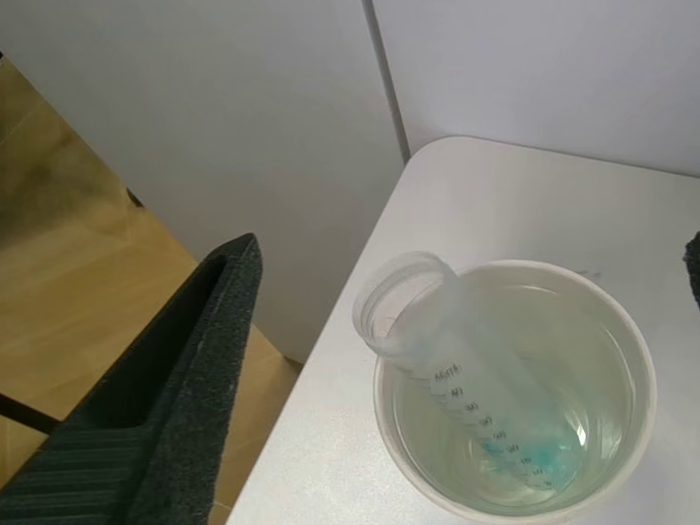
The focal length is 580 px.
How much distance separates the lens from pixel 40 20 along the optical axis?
1.672 feet

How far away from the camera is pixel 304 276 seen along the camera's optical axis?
75.0 centimetres

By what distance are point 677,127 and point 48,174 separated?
1846mm

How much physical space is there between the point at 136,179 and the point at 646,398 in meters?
0.69

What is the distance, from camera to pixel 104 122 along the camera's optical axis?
2.086 feet

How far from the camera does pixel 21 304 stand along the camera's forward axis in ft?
5.06

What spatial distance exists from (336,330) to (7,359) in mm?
1407

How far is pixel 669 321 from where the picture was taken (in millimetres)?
257

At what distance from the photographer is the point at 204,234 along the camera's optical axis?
2.622ft

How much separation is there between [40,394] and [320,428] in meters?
1.30

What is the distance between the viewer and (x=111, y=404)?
3.32 inches

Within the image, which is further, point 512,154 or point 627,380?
point 512,154

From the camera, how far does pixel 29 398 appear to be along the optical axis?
137.5cm

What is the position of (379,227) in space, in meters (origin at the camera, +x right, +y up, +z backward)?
(0.019, 0.020, -0.335)

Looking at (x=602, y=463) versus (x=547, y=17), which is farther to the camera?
(x=547, y=17)

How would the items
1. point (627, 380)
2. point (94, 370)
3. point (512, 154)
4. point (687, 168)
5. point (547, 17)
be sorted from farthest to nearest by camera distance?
point (94, 370) > point (512, 154) > point (687, 168) > point (547, 17) > point (627, 380)

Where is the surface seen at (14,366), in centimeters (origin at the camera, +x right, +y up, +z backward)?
(-76.6, -24.1, -144.0)

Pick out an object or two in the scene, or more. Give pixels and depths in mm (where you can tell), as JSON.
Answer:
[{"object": "paper cup", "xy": [604, 375], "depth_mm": 172}, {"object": "emptied tube", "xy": [456, 370]}]
